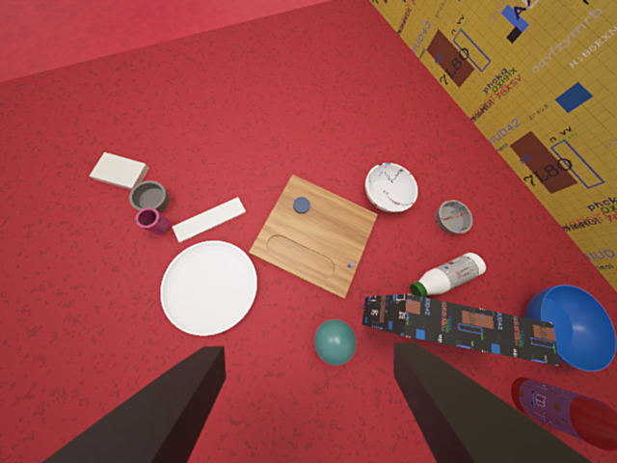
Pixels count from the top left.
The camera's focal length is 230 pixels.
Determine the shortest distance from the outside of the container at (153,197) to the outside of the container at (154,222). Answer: approximately 7 mm
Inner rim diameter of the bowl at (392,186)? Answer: approximately 102 mm
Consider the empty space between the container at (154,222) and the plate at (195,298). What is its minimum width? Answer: approximately 53 mm
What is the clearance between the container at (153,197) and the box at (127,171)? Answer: approximately 11 mm
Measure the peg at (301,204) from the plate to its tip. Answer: approximately 7 mm
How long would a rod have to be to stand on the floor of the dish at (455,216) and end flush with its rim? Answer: approximately 18 mm
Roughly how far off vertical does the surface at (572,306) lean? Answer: approximately 34°
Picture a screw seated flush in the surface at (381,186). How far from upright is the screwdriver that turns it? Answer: approximately 0°
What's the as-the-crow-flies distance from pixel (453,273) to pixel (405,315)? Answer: approximately 203 mm
